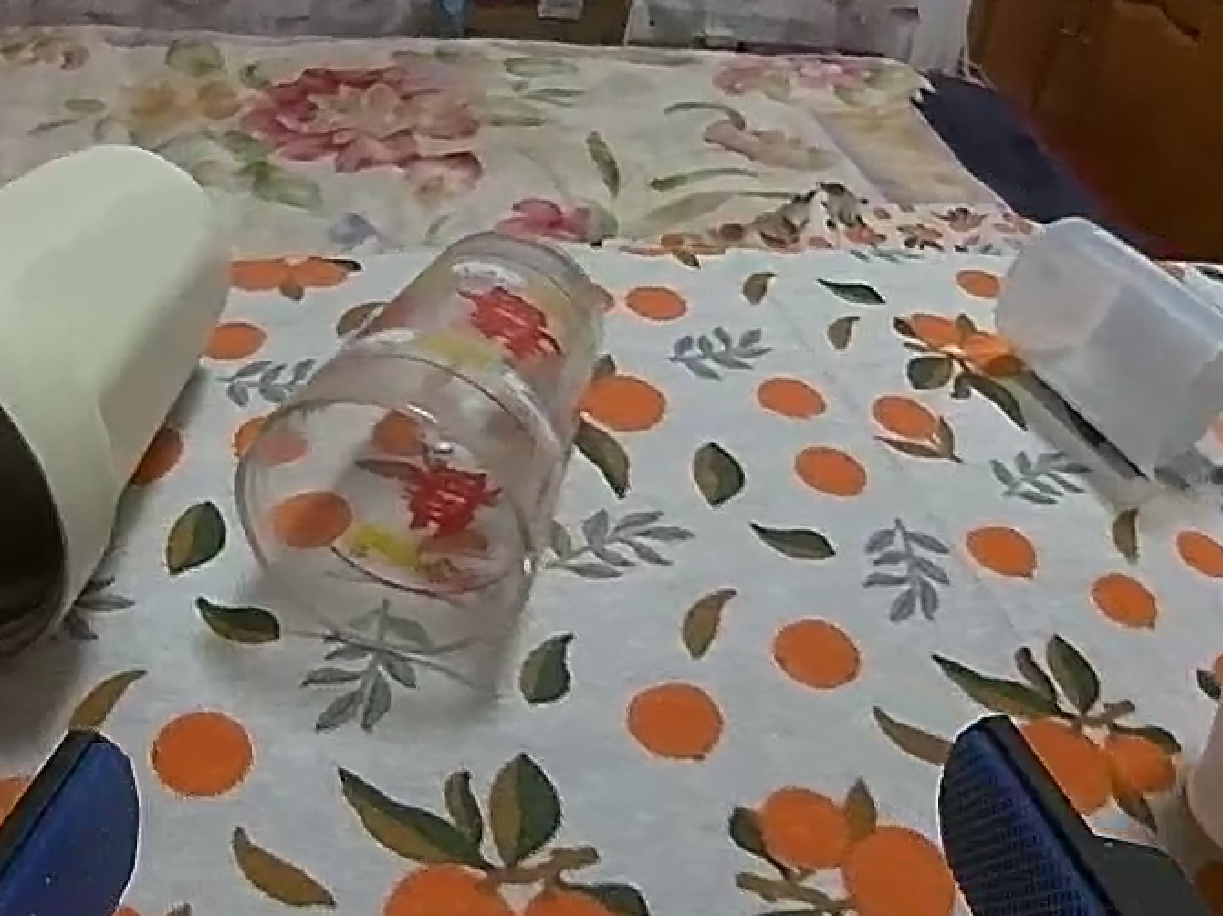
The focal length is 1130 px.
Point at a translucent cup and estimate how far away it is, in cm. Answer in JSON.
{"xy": [407, 482], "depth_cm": 29.3}
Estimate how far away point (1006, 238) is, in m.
1.055
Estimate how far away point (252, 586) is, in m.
0.261
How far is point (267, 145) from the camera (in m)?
1.122
